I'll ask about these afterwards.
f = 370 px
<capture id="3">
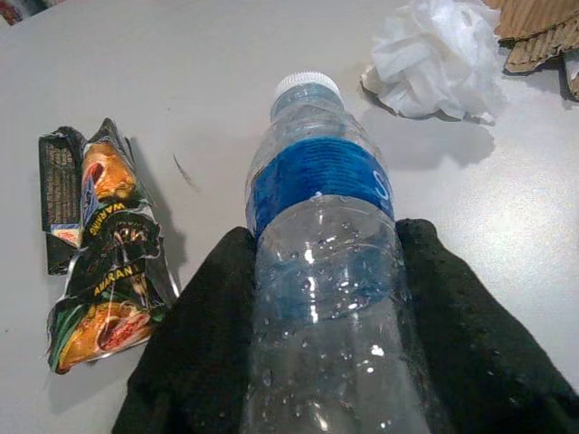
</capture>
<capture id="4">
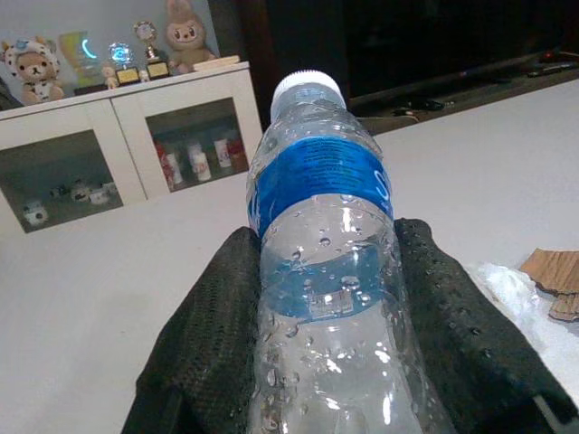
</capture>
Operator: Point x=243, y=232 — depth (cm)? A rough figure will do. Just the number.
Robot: 9
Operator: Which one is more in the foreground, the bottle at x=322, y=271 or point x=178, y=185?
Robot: bottle at x=322, y=271
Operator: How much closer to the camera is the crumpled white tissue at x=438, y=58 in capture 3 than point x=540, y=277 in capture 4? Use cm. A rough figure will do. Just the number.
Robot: 10
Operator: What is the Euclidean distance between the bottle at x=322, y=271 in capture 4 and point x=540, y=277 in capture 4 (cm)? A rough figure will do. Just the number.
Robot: 26
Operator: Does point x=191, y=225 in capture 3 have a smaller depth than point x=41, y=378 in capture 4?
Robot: yes
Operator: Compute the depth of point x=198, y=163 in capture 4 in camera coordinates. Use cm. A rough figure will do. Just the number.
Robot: 110
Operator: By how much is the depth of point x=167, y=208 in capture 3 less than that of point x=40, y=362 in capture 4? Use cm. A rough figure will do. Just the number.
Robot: 10
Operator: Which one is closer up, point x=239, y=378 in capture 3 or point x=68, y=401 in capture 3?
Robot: point x=239, y=378 in capture 3
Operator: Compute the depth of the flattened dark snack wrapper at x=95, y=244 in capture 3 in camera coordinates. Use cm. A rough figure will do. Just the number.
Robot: 15
